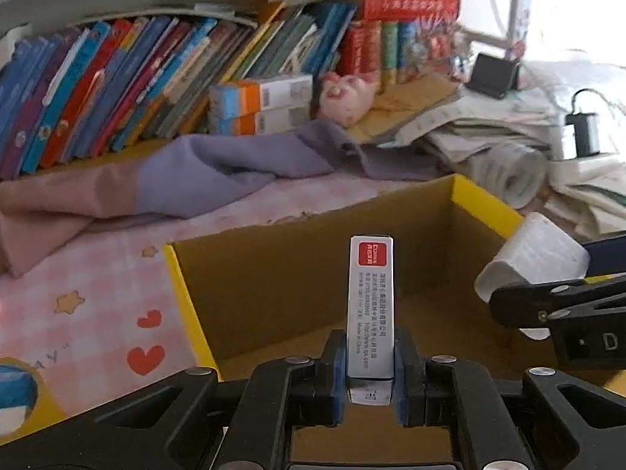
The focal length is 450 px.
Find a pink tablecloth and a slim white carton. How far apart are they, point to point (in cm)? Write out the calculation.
Pink tablecloth: at (94, 297), depth ≈ 38.5 cm
Slim white carton: at (370, 303), depth ≈ 13.7 cm
Difference in the image plane ≈ 28.1 cm
Depth difference = 38.5 − 13.7 = 24.8 cm
Distance = √(difference in the image plane² + depth difference²) = √(28.1² + 24.8²) = 37.5 cm
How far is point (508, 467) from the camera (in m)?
0.06
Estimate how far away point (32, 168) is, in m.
0.51
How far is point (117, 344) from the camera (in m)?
0.34
